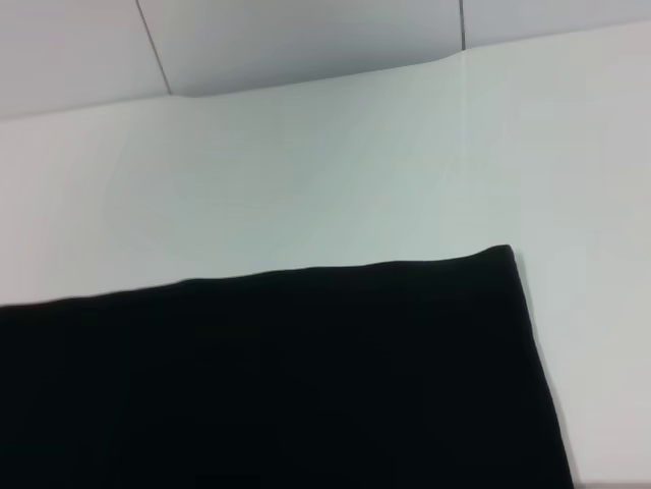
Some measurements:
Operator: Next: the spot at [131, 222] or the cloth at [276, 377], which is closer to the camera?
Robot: the cloth at [276, 377]
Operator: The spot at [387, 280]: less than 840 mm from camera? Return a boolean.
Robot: true
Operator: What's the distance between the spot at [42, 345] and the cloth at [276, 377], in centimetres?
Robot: about 19.1 cm
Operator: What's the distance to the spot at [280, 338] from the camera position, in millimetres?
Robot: about 404 mm
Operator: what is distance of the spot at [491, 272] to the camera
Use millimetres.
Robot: about 419 mm
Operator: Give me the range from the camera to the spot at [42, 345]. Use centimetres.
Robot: about 45.0 cm
